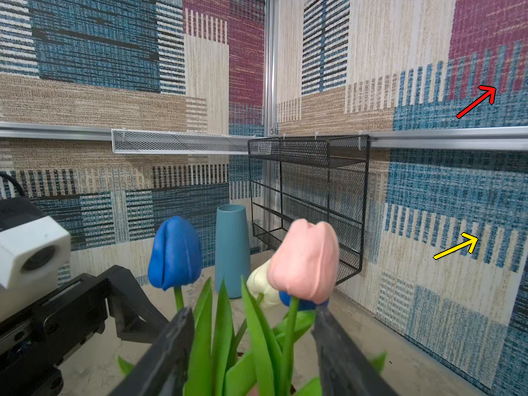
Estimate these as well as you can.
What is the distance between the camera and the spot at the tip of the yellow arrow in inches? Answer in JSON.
{"answer_in": 15.7}
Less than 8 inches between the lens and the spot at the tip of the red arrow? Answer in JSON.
{"answer": false}
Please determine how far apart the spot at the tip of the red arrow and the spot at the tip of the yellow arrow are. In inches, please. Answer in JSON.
{"answer_in": 8.9}
